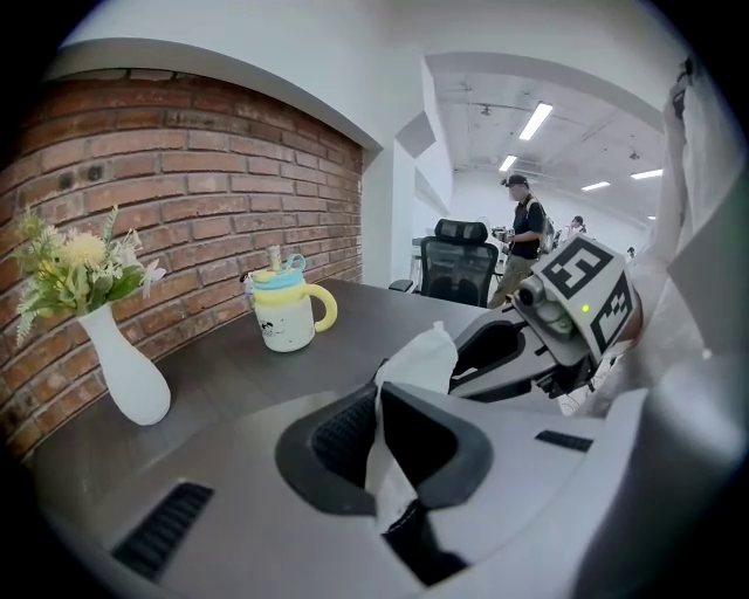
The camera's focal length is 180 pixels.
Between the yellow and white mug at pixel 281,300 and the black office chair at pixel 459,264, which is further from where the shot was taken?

the black office chair

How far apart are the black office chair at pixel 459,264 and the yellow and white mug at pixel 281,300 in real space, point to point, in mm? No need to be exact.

1139 millimetres

